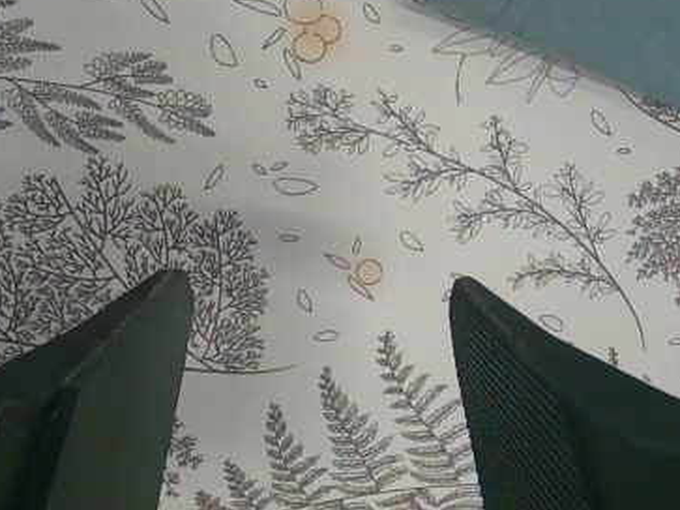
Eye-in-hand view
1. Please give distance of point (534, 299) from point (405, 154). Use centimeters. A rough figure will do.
approx 6 cm
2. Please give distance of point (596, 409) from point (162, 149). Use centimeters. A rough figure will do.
approx 13 cm
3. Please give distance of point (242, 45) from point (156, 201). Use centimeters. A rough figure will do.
approx 4 cm
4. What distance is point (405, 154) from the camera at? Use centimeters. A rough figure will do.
I'd say 19 cm.
